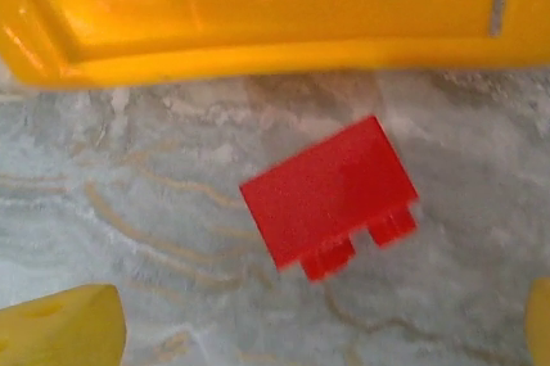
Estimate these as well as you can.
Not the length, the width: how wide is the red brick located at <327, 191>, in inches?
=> Approximately 0.8 inches.
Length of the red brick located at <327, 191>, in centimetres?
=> Approximately 3.1 centimetres.
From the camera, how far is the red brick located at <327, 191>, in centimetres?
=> Approximately 9.9 centimetres.
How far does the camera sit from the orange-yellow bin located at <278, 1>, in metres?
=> Approximately 0.097 metres.
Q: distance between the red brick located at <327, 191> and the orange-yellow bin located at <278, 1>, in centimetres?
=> Approximately 3.8 centimetres.
